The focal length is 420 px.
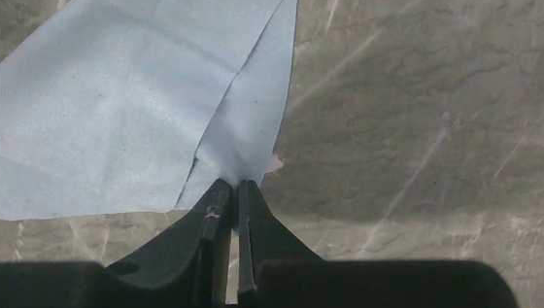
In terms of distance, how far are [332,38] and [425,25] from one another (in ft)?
0.087

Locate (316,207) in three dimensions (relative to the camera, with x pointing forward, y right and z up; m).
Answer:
(0.156, 0.016, -0.019)

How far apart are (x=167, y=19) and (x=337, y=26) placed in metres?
0.050

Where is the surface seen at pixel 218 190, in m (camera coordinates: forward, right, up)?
(0.128, -0.017, -0.011)

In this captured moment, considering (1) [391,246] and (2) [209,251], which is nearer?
(2) [209,251]

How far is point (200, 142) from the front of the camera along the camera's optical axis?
0.144 m

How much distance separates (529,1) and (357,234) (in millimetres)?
94

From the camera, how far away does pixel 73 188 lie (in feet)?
0.518

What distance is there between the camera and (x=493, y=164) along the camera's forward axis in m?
0.144

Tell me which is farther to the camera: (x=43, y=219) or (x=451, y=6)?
(x=43, y=219)

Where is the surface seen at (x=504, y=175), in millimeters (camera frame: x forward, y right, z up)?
(146, 78, -7)

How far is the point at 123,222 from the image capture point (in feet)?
0.540

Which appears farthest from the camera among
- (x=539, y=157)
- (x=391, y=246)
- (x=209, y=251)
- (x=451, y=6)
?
(x=391, y=246)

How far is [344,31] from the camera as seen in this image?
123mm

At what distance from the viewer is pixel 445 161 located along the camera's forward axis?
144 millimetres

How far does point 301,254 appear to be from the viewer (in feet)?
0.275

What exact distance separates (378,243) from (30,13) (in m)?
0.144

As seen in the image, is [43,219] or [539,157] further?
[43,219]

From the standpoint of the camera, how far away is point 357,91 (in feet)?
0.434

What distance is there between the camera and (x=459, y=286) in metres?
0.033

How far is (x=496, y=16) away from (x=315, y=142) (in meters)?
0.064

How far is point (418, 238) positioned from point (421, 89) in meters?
0.060

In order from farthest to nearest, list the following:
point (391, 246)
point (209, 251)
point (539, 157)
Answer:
point (391, 246) → point (539, 157) → point (209, 251)
